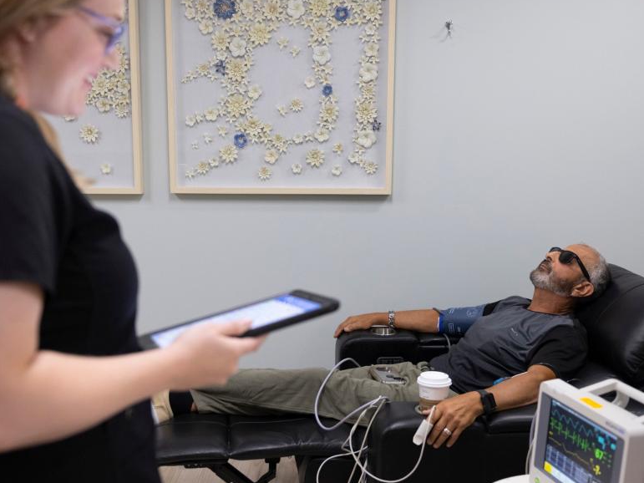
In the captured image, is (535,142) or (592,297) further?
(535,142)

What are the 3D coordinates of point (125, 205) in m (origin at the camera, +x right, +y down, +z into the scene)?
(-0.96, -0.17, 3.01)

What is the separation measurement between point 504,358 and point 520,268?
2.33 feet

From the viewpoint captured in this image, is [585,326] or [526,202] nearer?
[585,326]

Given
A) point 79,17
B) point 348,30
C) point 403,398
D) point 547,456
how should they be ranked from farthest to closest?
point 348,30, point 403,398, point 547,456, point 79,17

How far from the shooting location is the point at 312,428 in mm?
2205

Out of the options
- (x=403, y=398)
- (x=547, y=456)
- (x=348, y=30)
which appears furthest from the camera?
(x=348, y=30)

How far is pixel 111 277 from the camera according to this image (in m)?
0.70

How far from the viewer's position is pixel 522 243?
2.96m

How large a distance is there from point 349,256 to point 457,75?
38.0 inches

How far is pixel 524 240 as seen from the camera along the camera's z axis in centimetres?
296

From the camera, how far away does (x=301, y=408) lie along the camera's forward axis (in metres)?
2.30

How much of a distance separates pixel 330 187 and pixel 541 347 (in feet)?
3.87

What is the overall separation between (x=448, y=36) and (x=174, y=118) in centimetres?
131

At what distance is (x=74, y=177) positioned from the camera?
0.72 metres

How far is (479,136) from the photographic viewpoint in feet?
9.53

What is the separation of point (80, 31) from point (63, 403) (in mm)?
391

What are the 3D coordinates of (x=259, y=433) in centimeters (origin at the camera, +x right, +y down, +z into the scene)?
(-22, 66, 215)

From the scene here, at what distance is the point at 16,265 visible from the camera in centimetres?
54

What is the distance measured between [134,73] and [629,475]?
2512 millimetres

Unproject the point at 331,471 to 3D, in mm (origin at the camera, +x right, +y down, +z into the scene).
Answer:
(30, 779, 2116)

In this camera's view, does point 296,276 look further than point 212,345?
Yes

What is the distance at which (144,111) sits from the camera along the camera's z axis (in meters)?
2.95
